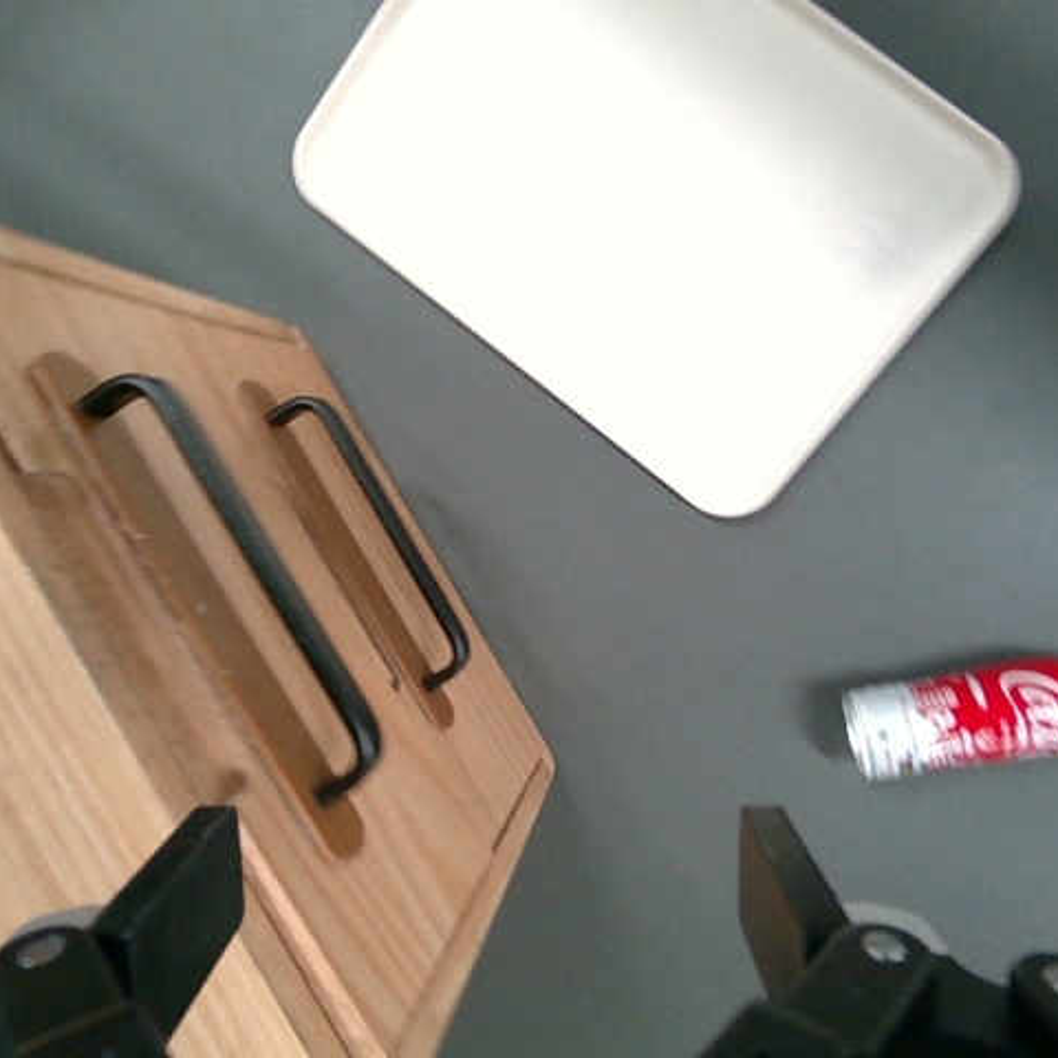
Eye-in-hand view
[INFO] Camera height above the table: 54.8 centimeters.
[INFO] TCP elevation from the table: 40.3 centimeters.
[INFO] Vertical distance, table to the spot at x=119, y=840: 33.7 centimeters.
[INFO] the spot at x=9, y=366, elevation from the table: 29.9 centimeters.
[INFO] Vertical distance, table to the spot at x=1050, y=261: 0.0 centimeters.
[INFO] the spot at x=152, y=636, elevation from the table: 30.4 centimeters.
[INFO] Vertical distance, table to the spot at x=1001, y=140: 0.0 centimeters.
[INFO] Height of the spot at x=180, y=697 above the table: 30.8 centimeters.
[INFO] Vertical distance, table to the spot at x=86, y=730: 33.7 centimeters.
